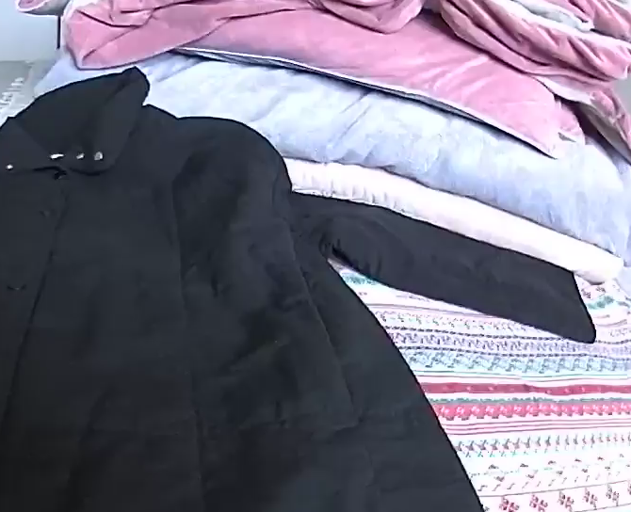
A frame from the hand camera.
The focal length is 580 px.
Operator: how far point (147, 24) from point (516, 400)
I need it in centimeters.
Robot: 65.6 cm
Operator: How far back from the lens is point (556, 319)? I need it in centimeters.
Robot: 61.4 cm
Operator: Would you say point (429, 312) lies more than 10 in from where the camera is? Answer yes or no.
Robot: Yes
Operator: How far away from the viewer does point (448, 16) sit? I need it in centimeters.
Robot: 74.4 cm
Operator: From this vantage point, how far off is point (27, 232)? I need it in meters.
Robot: 0.473 m
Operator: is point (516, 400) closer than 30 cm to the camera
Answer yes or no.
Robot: No
